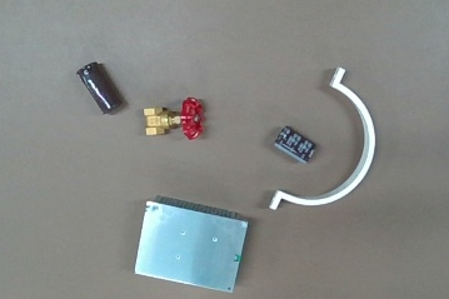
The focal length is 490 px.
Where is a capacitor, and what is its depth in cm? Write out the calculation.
Position in the image: (98, 88)
Opposite edges: (87, 65), (117, 111)
Apparent span = √((117 − 87)² + (111 − 65)²) = 55 px
True span ≈ 6.6 cm
Distance = focal length × true span ÷ apparent span = 490 × 6.6 ÷ 55 = 58.8 cm
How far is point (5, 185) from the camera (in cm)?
64.2
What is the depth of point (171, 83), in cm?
62.3
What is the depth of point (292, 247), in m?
0.66
